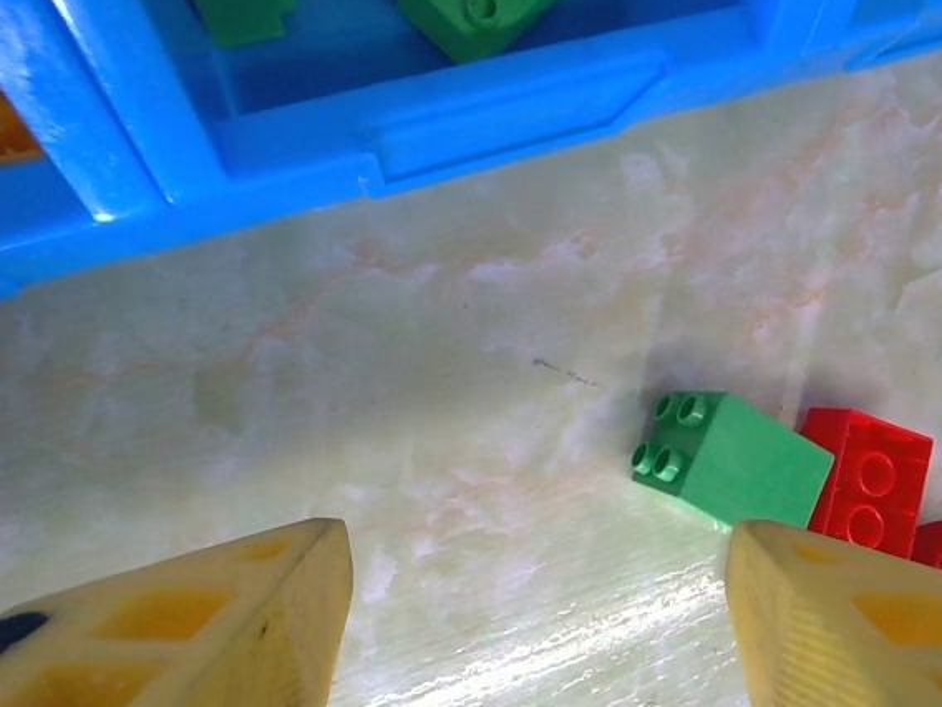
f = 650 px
depth from camera for the red lego at (868, 507)
Reply in plain English. That's 19.1 cm.
I'd like to know the width of the green lego block at (717, 453). Reply in plain English. About 3.1 cm across.
Please tell me the depth of the green lego block at (717, 453) as seen from the camera. Reply in plain English. I'd say 17.3 cm.
